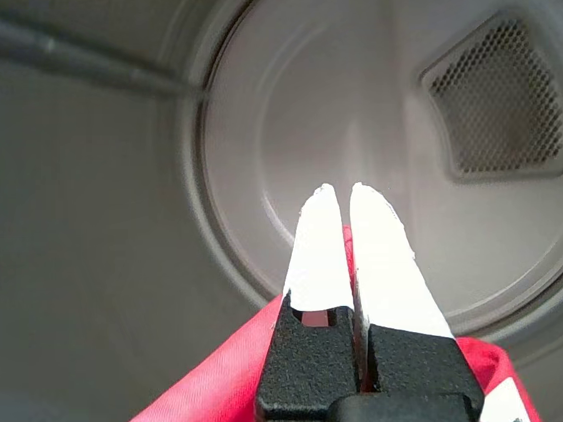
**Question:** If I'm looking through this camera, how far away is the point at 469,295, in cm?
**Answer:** Roughly 58.1 centimeters.

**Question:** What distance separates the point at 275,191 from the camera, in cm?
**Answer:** I'd estimate 68.2 centimeters.

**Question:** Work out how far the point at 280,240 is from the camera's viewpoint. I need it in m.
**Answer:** Close to 0.676 meters.

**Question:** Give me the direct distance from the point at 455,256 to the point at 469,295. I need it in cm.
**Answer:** About 6.1 centimeters apart.

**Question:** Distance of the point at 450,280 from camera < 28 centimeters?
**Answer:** no

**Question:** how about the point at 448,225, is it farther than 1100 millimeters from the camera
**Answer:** no

